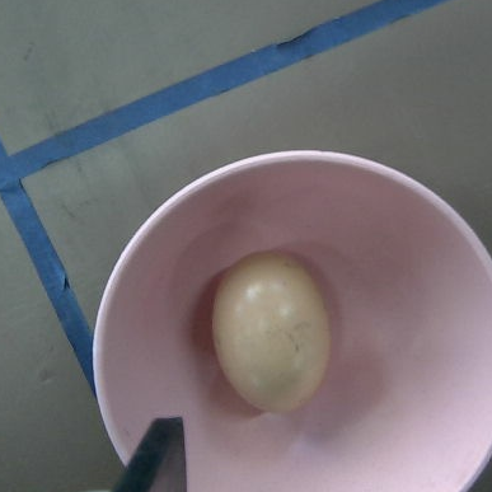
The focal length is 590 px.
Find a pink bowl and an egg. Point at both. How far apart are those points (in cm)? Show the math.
Pink bowl: at (401, 427), depth ≈ 22.1 cm
Egg: at (270, 318), depth ≈ 21.2 cm
Offset across the image ≈ 6.5 cm
Depth offset = 22.1 - 21.2 = 0.9 cm
Straight-line distance = sqrt(offset across the image^2 + depth offset^2) = sqrt(6.5^2 + 0.9^2) = 6.6 cm
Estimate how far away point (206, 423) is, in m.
0.221
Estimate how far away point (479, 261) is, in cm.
18.6
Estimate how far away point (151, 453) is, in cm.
12.6
